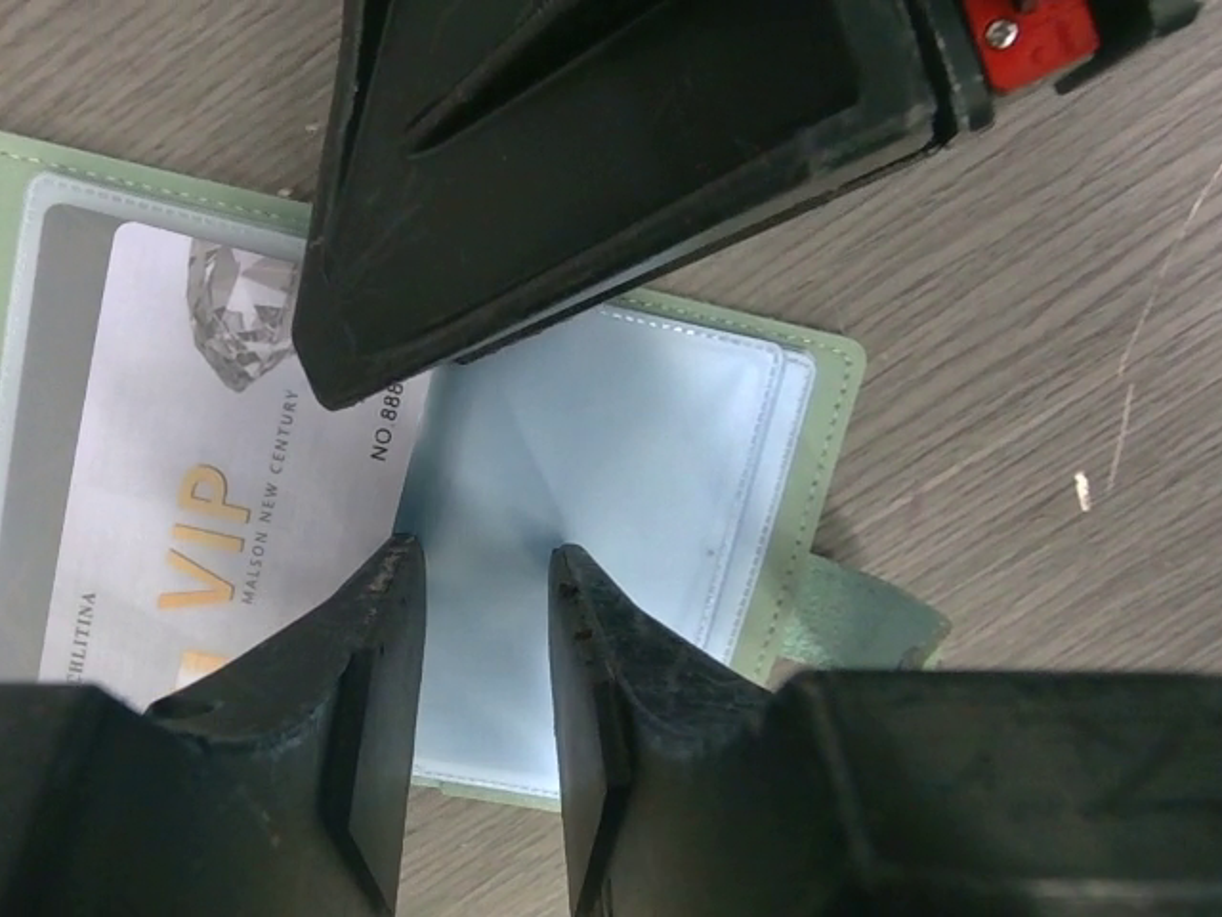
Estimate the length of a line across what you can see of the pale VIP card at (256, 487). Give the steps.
Physical span ≈ 5.8 cm
Endpoints: (77, 453), (394, 514)
Span in the image = √((394 - 77)² + (514 - 453)²) = 323 px
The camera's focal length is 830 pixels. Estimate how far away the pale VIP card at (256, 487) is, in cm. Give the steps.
Depth = focal length × physical span / span in the image = 830 × 5.8 / 323 = 14.9 cm
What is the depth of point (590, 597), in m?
0.111
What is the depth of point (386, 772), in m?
0.101
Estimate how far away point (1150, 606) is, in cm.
17.0
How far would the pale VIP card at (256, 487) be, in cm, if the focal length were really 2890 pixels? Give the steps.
Depth = focal length × physical span / span in the image = 2890 × 5.8 / 323 = 51.9 cm
